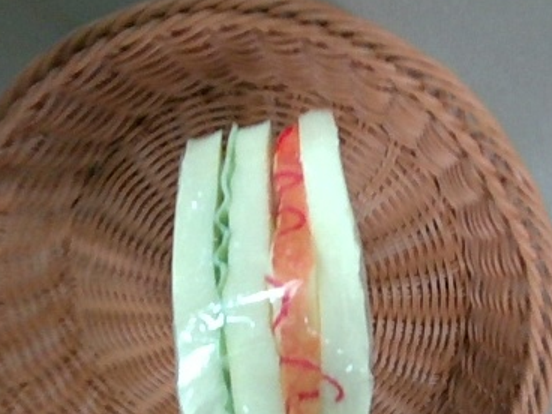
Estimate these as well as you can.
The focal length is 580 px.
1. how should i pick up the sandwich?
grip it gently by its sides so you don't squash it or pull the layers apart.
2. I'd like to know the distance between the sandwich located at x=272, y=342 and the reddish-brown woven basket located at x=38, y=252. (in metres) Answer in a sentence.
The distance separating the sandwich located at x=272, y=342 and the reddish-brown woven basket located at x=38, y=252 is roughly 0.228 metres.
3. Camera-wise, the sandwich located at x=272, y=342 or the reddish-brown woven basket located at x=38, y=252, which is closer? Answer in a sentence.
When the sandwich located at x=272, y=342 and the reddish-brown woven basket located at x=38, y=252 are compared by distance to the camera, the closer is the sandwich.
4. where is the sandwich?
the sandwich is in the woven basket.
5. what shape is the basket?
round, like a bowl
